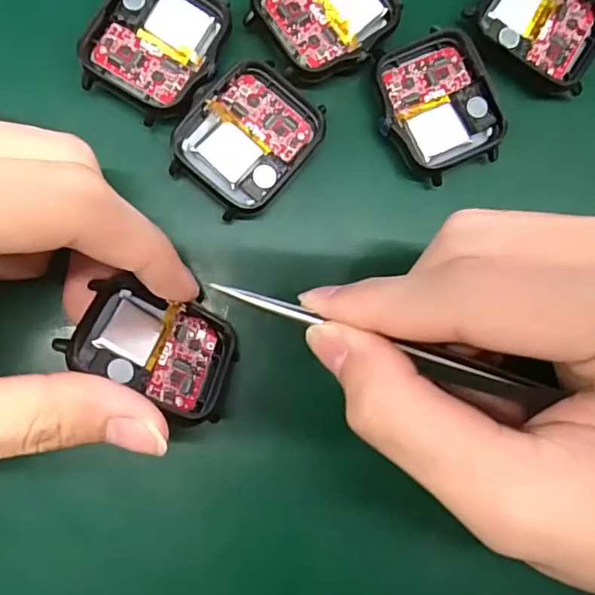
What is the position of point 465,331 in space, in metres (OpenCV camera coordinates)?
(0.038, 0.008, 0.122)

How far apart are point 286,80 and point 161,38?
0.042 meters

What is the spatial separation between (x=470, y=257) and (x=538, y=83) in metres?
0.102

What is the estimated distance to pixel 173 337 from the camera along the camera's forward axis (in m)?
0.161

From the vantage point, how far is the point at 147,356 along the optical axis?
6.12 inches

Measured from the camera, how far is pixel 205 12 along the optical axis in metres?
0.176

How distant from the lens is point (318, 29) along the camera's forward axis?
0.585 feet

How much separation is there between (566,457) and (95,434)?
0.111 meters

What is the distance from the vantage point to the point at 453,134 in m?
0.183

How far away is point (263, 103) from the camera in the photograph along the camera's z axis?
6.89 inches

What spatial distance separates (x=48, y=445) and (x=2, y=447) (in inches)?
0.40

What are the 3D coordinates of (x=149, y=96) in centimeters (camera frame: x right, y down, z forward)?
(-4.7, -6.4, 17.2)

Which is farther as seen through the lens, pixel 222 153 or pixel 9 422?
pixel 222 153

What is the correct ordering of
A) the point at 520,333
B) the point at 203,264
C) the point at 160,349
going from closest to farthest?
the point at 520,333, the point at 160,349, the point at 203,264

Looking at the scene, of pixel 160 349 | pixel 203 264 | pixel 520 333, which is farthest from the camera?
pixel 203 264

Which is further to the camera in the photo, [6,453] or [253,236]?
[253,236]

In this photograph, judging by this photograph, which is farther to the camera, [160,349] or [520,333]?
[160,349]

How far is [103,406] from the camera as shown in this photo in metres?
0.132

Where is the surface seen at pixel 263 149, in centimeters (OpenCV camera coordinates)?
(-1.1, -4.8, 17.5)

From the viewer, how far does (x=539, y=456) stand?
0.120 m

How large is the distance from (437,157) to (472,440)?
9.9 centimetres

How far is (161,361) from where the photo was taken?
6.14 inches
